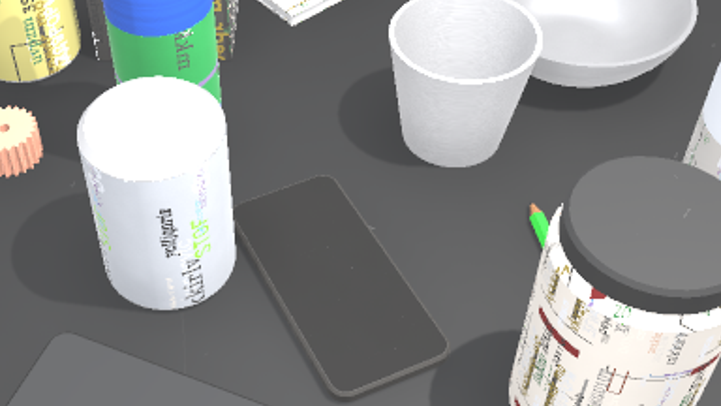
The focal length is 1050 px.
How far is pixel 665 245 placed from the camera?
1.395 feet

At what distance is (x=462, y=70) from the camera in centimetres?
66.6

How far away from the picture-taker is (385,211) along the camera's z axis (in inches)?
24.37

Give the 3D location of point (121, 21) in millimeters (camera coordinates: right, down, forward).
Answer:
(-126, -96, 539)

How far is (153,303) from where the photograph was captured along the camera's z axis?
0.556 metres

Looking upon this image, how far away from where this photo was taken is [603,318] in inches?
16.84

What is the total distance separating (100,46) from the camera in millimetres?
691

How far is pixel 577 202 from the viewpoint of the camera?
1.439ft

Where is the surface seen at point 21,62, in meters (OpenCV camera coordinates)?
(-0.223, -0.093, 0.666)

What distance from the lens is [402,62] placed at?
23.30 inches

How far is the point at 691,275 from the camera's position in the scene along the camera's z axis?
41.6 cm

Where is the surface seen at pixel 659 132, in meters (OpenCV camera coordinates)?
(0.179, -0.043, 0.671)
